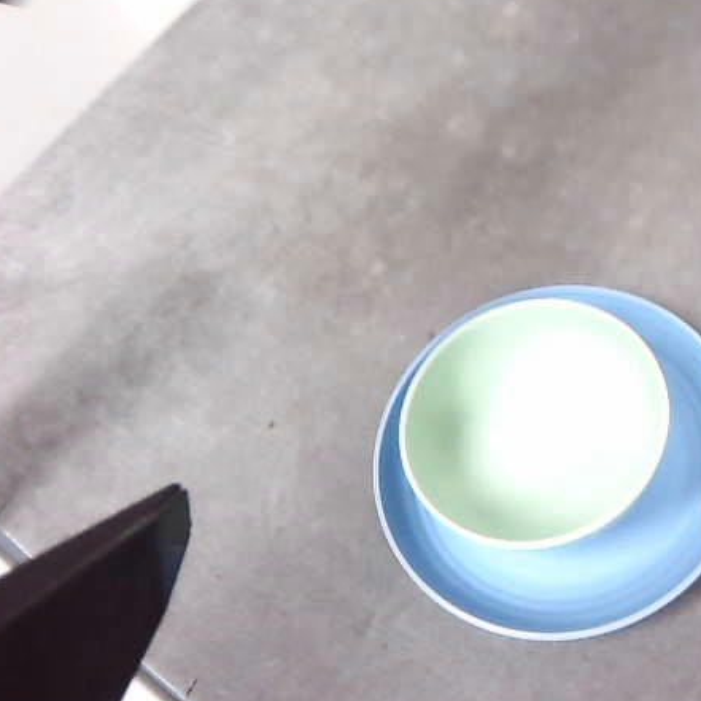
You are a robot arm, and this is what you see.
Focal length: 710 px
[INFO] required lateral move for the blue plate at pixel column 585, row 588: right
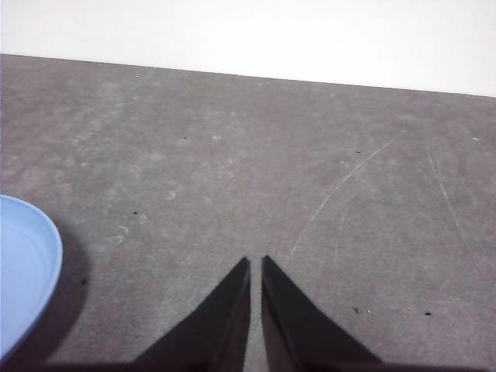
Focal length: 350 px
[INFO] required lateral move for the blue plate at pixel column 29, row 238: left
